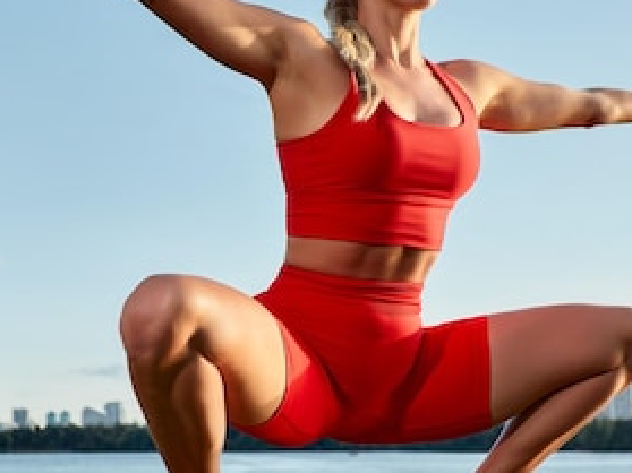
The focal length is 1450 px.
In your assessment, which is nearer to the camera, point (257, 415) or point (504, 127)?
point (257, 415)

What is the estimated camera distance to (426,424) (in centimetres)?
468

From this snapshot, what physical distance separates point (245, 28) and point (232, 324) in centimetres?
96

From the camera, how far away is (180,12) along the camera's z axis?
4.35 m

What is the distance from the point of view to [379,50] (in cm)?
476

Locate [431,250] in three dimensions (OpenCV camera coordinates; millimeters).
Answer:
(372, 43, 4666)

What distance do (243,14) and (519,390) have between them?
1509 mm

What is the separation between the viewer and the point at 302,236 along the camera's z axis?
4520mm

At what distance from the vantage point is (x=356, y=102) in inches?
175

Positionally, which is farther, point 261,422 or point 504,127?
point 504,127

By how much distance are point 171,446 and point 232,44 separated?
4.01 ft

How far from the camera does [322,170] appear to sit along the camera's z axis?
4.46 metres

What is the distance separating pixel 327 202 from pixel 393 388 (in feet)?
2.06

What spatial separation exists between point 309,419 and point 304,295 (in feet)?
1.24

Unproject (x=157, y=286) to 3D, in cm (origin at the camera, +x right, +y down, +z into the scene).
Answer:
(-43, 13, 398)

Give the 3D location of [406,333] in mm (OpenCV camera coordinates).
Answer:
(286, 307, 4595)

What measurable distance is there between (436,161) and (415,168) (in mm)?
91

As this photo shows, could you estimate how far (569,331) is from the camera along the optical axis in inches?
186

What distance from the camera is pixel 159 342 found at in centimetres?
395

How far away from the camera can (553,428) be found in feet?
15.7
